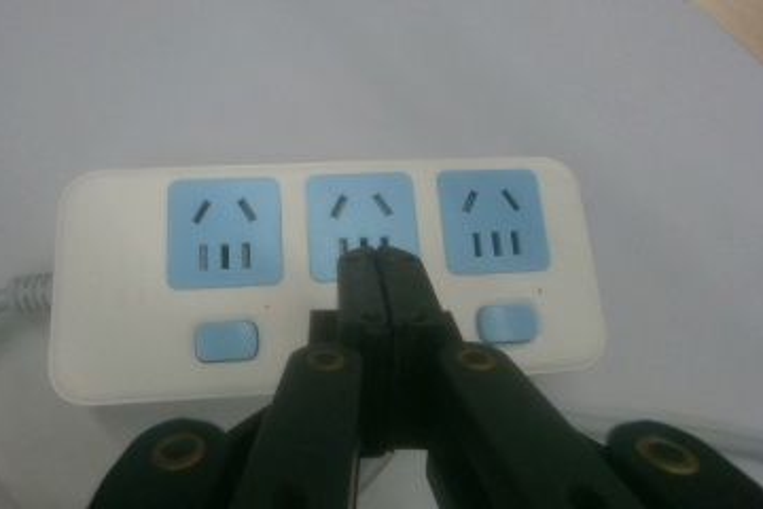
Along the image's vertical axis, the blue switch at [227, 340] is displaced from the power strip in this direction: down.
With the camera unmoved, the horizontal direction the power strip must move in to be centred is right.
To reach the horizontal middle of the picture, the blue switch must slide right.
